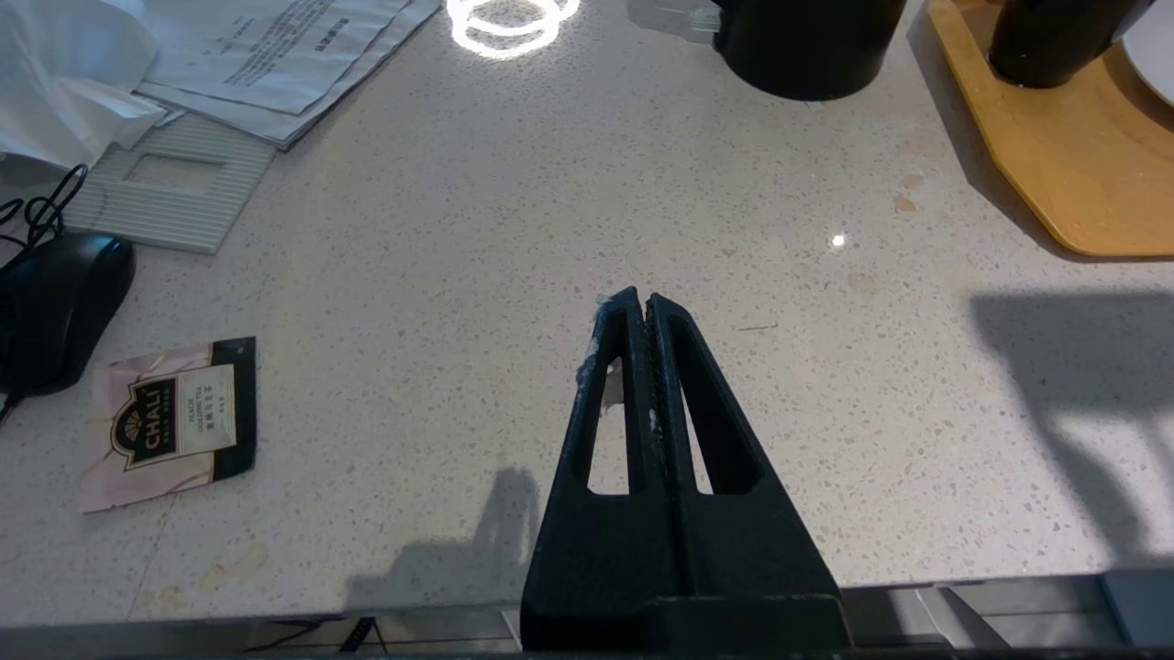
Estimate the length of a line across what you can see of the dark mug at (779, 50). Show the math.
Physical size ≈ 12.8 cm
Edges: (716, 50), (886, 50)
Apparent size = 886 - 716 = 170 px
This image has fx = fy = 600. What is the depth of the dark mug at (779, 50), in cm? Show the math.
Distance = focal length * physical size / apparent size = 600 * 12.8 / 170 = 45.2 cm
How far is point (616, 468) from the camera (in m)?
0.320
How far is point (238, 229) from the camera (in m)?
0.409
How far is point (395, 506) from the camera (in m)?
0.318
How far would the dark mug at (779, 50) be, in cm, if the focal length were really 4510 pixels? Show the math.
Distance = focal length * physical size / apparent size = 4510 * 12.8 / 170 = 339.6 cm
